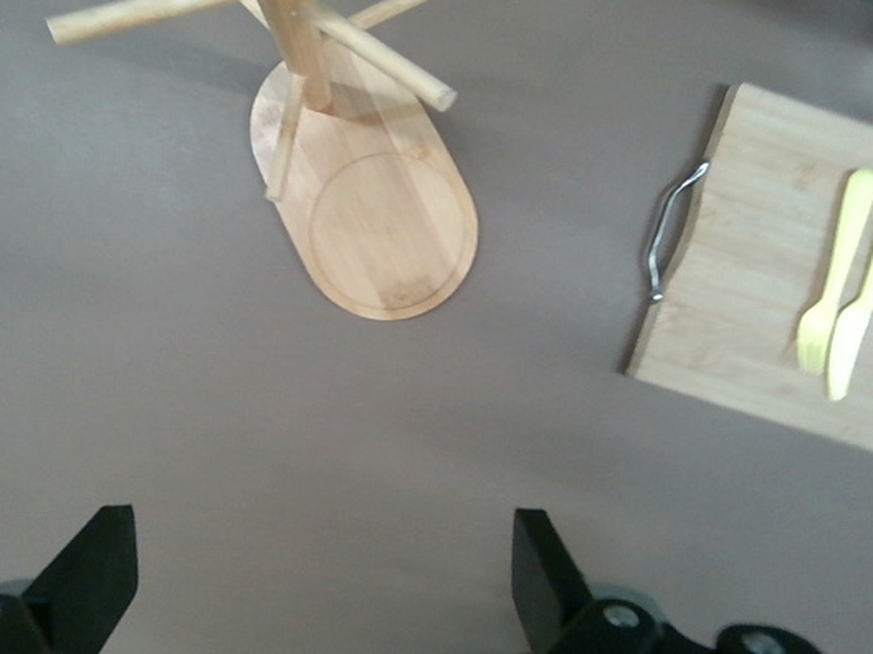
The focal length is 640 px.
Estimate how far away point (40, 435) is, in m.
0.52
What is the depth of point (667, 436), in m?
0.53
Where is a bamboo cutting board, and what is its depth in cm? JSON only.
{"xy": [749, 263], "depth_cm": 49.5}
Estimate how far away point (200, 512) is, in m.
0.53
